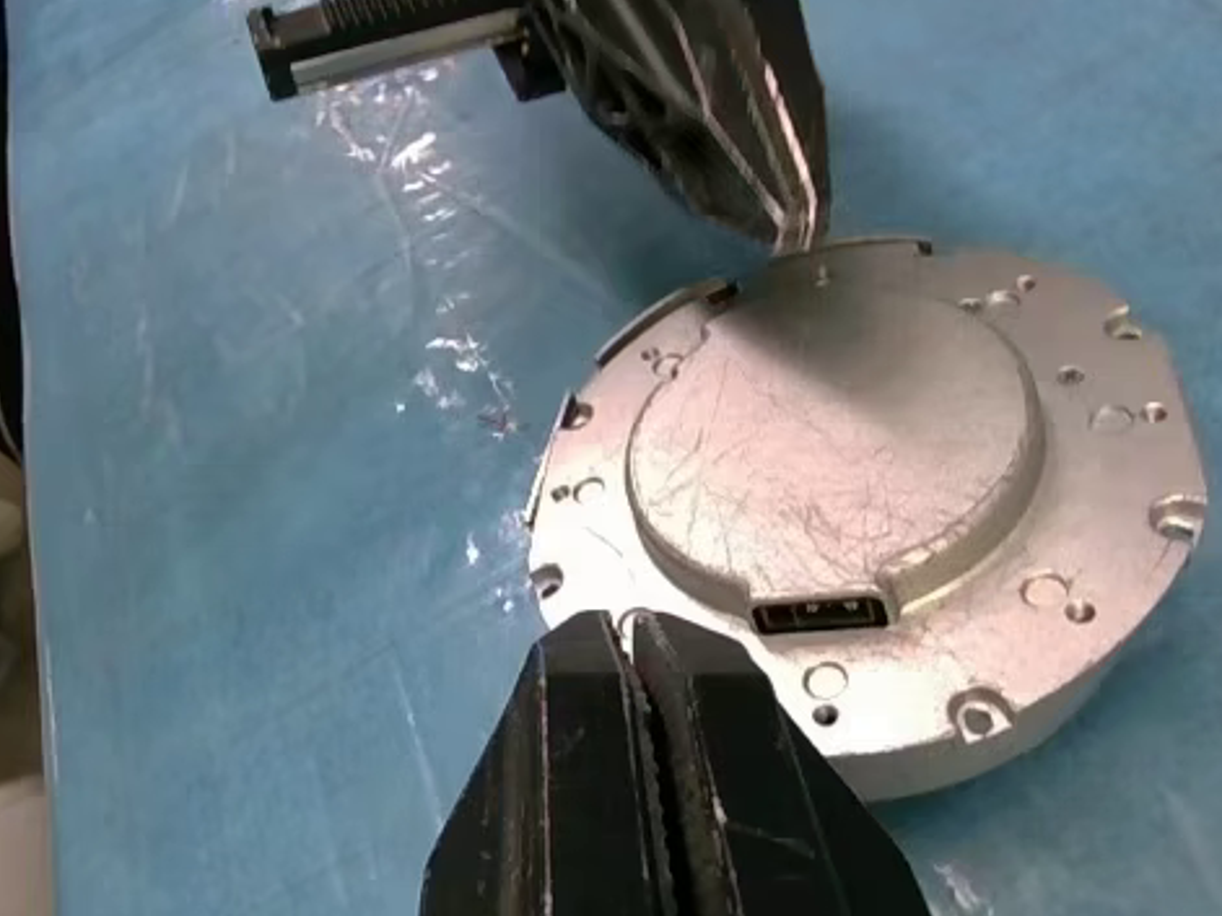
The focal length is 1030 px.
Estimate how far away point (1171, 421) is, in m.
0.13
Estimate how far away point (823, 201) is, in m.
0.13
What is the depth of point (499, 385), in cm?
24.2
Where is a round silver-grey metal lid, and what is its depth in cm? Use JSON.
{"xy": [896, 463], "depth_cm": 13.4}
